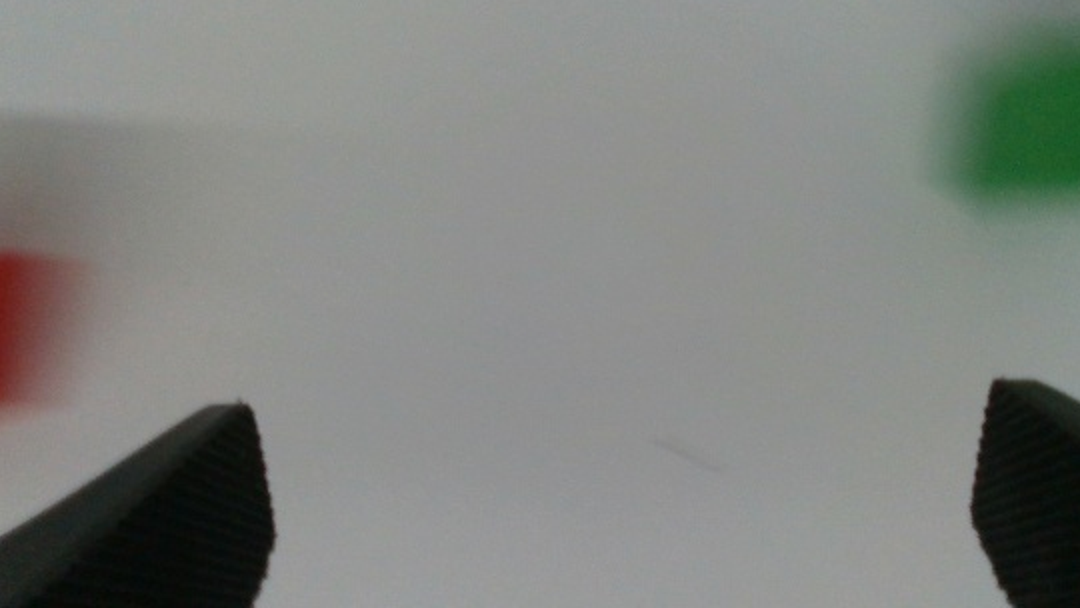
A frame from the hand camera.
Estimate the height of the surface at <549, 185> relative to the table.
0.0 cm
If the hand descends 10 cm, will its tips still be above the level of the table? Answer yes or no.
yes
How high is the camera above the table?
29.3 cm
